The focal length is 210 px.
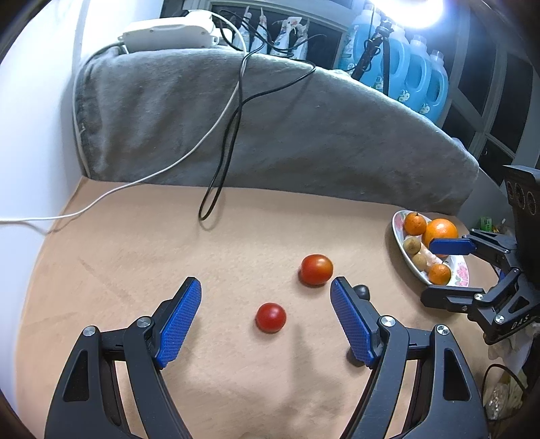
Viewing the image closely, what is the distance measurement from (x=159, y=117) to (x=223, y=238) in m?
0.169

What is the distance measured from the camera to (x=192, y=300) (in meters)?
0.106

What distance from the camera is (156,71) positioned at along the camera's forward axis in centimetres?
16.3

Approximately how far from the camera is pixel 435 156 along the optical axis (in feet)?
0.936

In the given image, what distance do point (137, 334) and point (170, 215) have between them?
0.622ft

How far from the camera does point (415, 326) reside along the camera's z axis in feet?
0.582

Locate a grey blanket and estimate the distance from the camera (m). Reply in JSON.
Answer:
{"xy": [270, 128], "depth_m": 0.243}

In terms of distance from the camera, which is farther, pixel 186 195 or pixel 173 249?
pixel 186 195

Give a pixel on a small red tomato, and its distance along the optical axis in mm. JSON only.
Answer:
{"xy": [271, 317], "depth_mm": 155}

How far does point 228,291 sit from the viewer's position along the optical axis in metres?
0.181

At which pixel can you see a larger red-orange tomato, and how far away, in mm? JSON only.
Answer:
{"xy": [316, 269], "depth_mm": 192}

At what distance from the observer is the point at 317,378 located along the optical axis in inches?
5.25

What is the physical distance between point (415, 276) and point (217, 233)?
0.279m

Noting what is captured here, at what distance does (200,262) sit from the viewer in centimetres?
19.6

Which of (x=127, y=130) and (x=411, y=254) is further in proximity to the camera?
(x=411, y=254)

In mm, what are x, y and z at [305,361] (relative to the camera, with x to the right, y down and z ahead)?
(33, 115, 144)

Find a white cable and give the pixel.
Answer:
[100, 198]

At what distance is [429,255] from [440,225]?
59mm

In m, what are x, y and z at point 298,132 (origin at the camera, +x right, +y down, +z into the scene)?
(0.043, -0.119, 0.250)

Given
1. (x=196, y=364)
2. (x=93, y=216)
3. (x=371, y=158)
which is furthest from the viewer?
(x=371, y=158)

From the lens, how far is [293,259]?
22.3 centimetres
